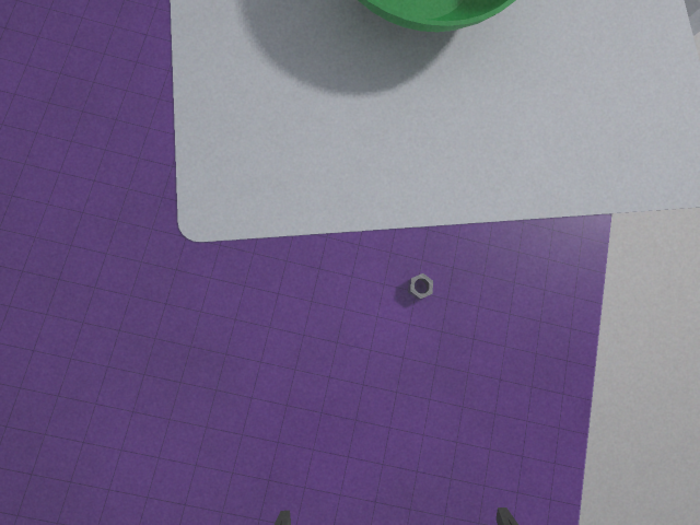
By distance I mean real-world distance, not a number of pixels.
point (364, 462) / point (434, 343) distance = 75 millimetres
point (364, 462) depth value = 243 millimetres
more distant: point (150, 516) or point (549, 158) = Point (549, 158)
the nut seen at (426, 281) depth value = 261 millimetres
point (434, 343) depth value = 259 millimetres
